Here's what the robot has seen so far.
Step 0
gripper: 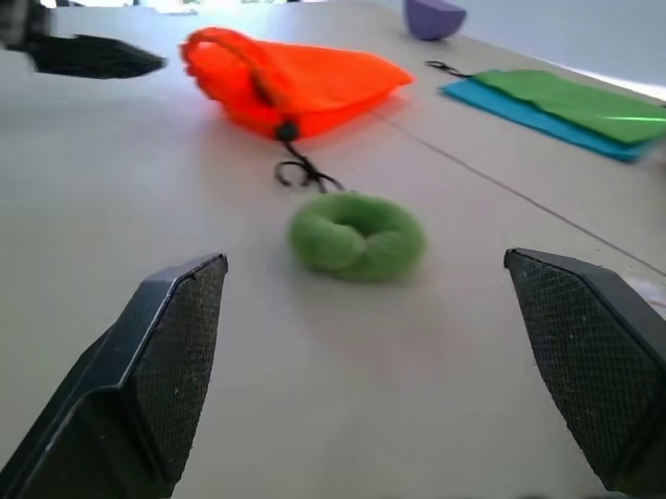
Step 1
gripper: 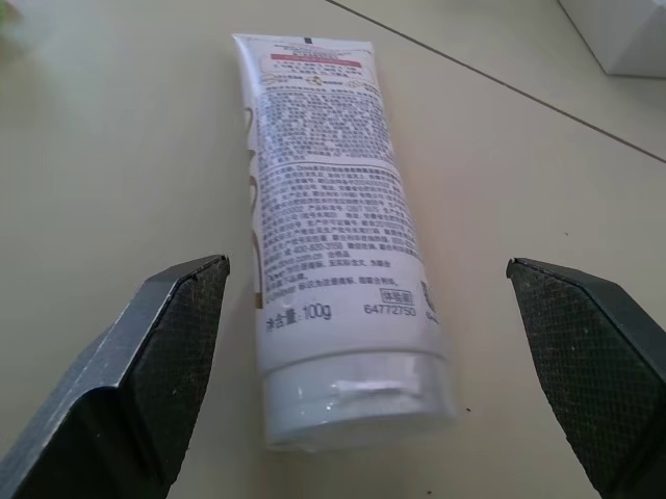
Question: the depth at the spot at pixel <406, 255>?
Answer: Estimated at 10.5 centimeters.

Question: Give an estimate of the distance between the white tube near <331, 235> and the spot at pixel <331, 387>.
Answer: They're about 3.6 centimeters apart.

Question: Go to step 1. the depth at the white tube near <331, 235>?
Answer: Around 10.0 centimeters.

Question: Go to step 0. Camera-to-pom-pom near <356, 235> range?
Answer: Maybe 19.3 centimeters.

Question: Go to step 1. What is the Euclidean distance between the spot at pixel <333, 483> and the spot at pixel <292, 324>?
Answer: Somewhere around 3.5 centimeters.

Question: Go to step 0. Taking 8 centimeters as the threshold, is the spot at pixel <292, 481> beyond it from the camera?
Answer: yes

